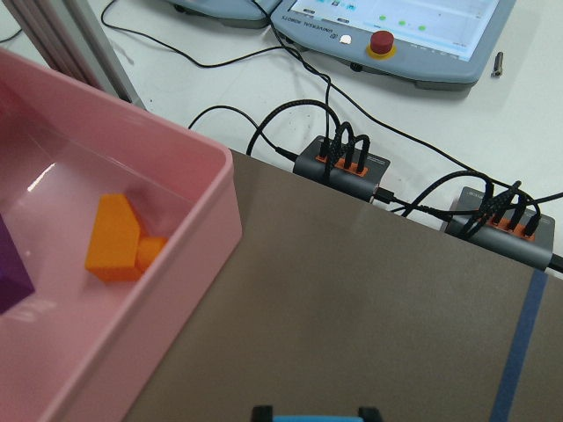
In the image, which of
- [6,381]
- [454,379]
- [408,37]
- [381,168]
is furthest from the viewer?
[408,37]

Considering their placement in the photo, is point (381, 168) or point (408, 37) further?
point (408, 37)

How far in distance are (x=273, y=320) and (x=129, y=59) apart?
1.621 feet

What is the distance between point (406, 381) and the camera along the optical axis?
0.27m

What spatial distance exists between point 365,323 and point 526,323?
0.11 meters

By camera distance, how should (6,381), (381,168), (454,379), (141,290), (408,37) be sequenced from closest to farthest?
1. (141,290)
2. (454,379)
3. (6,381)
4. (381,168)
5. (408,37)

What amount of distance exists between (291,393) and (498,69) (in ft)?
1.59

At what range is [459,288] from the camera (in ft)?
0.99

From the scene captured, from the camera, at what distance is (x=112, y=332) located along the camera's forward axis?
0.21 meters

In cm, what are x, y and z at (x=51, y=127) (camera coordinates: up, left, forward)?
(8.1, 22.8, 40.1)

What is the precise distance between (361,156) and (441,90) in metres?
0.18

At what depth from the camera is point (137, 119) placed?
0.28 meters

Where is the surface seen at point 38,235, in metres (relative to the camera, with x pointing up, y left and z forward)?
(-0.022, 0.211, 0.351)

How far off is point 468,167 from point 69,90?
1.325 feet

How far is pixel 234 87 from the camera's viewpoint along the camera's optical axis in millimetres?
568

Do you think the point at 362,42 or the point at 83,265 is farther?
the point at 362,42

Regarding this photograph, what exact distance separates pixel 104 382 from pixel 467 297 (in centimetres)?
24.7

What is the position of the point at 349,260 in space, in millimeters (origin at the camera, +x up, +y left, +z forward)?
(-40, -53, 319)

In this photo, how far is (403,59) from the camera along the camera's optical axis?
51.7 centimetres

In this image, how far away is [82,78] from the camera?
1.141 feet

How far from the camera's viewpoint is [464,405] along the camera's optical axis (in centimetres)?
26.4

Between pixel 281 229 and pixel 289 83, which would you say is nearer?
pixel 281 229

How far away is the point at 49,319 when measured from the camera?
1.029 ft
